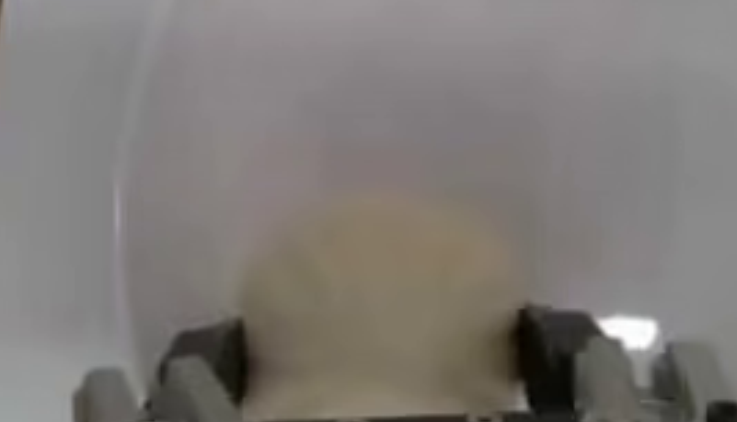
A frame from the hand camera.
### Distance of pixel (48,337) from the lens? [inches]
Roughly 9.7 inches

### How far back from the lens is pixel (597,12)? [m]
Roughly 0.236 metres

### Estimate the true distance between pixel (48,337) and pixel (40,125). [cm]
Roughly 5.7 centimetres

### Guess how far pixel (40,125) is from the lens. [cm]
Roughly 24.2 centimetres

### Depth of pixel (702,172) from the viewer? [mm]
Roughly 242 millimetres

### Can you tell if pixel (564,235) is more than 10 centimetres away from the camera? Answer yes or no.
Yes

